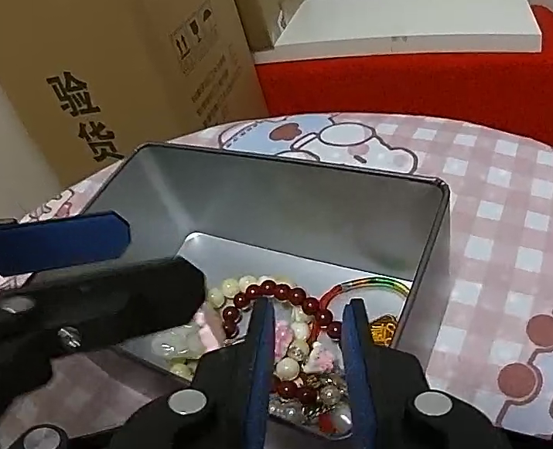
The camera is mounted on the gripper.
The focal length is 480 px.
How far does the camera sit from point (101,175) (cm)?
33.1

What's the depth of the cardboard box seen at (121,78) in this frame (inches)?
30.5

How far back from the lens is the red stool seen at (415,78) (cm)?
99.2

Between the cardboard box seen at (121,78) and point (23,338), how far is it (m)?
0.773

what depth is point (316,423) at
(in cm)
16.7

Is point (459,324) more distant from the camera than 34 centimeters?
No

